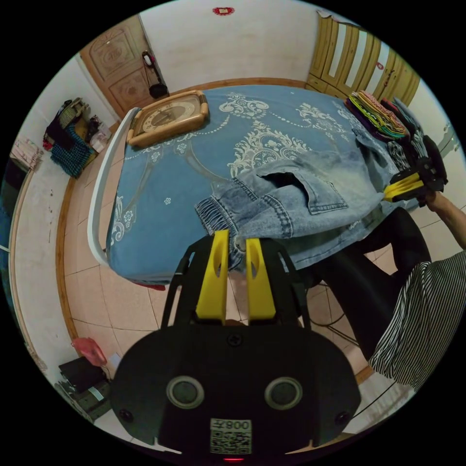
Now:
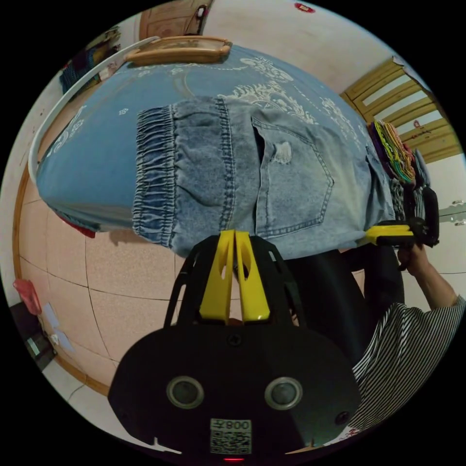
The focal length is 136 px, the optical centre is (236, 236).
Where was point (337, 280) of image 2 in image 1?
[353, 266]
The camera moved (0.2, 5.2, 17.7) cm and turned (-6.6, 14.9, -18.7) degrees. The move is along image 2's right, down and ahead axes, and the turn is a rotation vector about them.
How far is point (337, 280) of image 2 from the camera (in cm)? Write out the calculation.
Same point in image 1: (353, 266)
Lens distortion: too large to triangulate
Estimated depth: about 25.4 cm
